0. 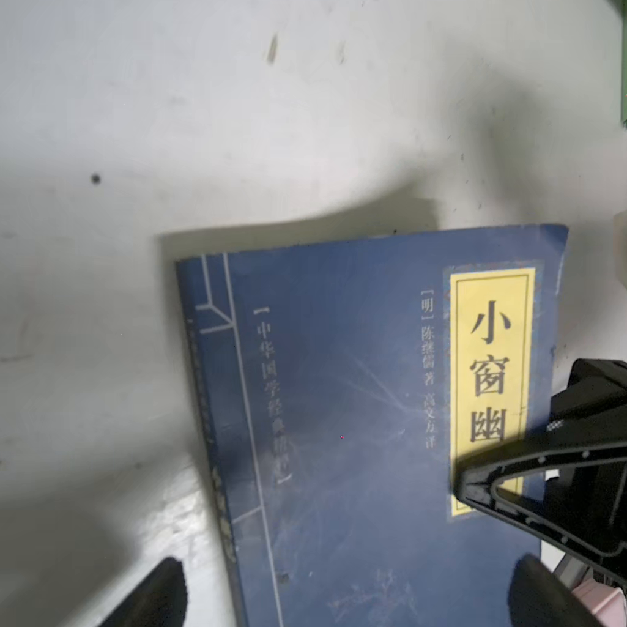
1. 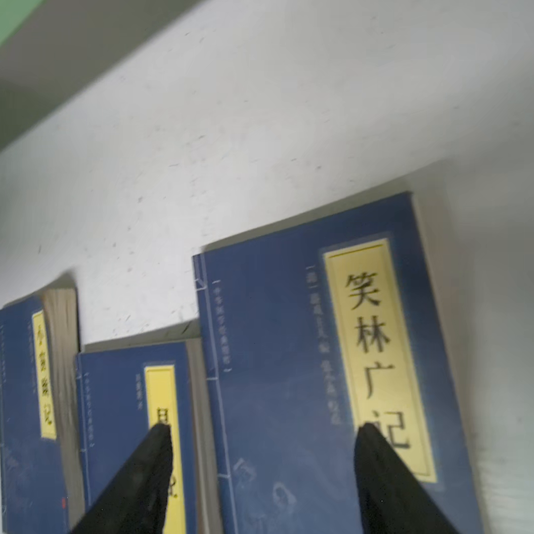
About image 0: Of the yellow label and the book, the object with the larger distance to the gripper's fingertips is the yellow label.
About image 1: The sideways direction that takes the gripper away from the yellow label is left.
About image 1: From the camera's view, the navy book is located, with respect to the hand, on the right.
